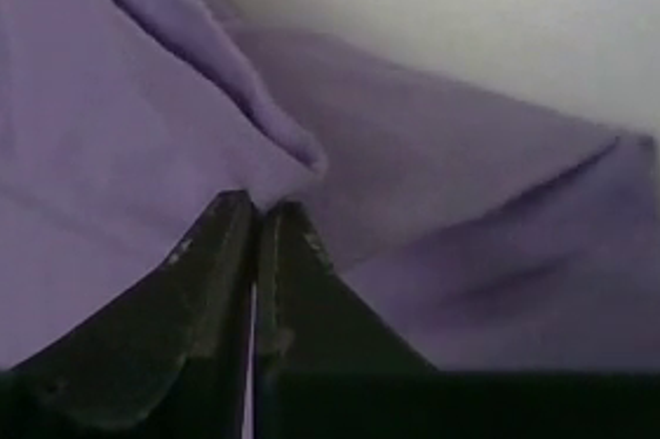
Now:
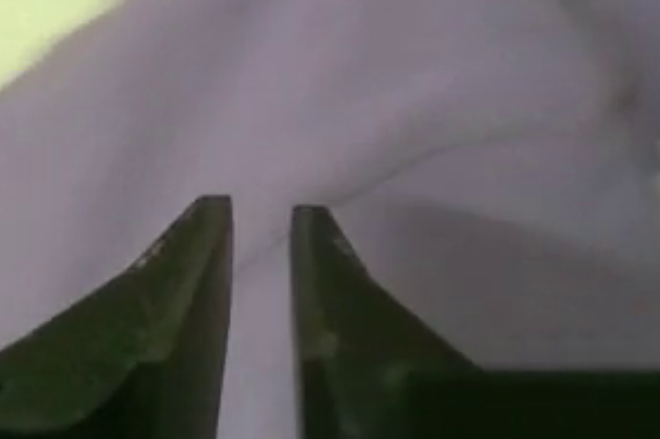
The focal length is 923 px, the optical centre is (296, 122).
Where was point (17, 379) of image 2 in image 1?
on the gripper
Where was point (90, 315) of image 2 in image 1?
on the gripper
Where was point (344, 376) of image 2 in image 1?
on the gripper
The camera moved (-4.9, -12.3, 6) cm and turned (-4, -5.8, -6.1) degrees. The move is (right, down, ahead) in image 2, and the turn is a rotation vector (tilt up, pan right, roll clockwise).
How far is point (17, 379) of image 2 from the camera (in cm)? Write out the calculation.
Same point in image 1: it moves with the camera, so can't triangulate
Depth: about 7.6 cm
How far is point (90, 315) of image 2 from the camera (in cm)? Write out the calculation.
Same point in image 1: it moves with the camera, so can't triangulate
Depth: about 9.5 cm
